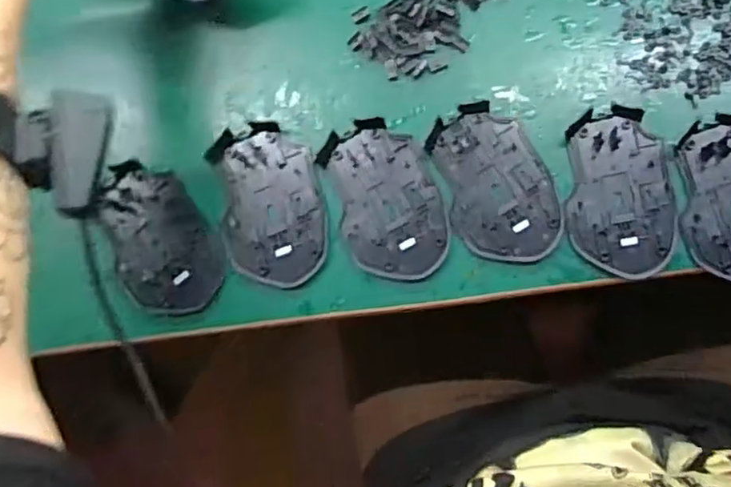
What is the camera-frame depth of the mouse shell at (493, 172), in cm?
43.4
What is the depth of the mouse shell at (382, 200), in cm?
43.6
